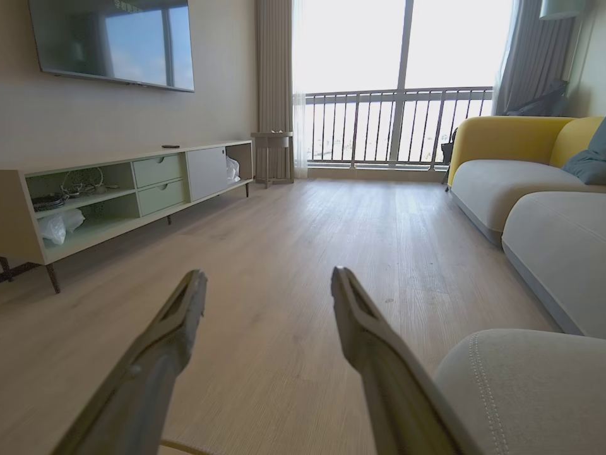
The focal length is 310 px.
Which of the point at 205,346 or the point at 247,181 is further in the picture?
the point at 247,181

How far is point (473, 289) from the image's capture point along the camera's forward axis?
1.288 m

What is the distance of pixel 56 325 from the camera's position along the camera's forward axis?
97.3 centimetres

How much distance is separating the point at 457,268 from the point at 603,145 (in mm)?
922

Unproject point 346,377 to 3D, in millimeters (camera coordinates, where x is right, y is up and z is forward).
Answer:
(110, -388, 827)

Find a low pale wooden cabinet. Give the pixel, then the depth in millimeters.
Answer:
(114, 195), 1358 millimeters

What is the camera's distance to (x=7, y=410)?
657 mm

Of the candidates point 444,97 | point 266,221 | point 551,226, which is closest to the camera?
point 551,226

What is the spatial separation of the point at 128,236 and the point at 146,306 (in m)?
0.871

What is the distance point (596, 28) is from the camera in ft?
7.986

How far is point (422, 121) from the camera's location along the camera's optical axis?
348.7 centimetres

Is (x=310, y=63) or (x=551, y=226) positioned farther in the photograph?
(x=310, y=63)

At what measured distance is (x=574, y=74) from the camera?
8.881 ft

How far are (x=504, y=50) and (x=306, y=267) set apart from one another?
2.994m

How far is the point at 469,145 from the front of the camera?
256.2 cm

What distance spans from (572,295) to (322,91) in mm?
3242

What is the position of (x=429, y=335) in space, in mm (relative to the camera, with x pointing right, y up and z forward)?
(384, -333, 1010)

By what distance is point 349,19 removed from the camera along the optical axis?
11.016ft
